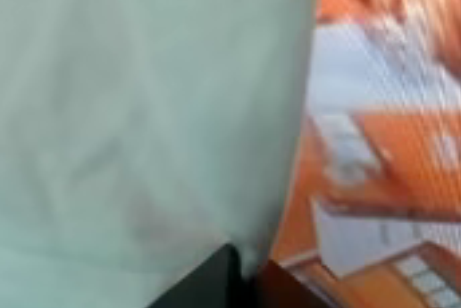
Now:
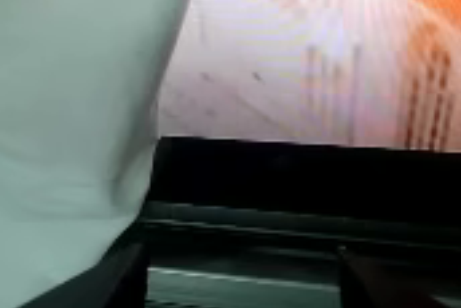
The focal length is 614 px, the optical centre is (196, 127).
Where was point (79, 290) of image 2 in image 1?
on the gripper
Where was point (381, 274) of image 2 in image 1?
on the gripper
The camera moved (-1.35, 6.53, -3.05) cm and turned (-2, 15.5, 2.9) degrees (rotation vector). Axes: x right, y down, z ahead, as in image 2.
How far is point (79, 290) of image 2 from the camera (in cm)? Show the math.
Same point in image 1: it moves with the camera, so can't triangulate
Depth ≈ 12.7 cm
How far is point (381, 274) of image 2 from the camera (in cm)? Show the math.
Same point in image 1: it moves with the camera, so can't triangulate
Depth ≈ 14.1 cm
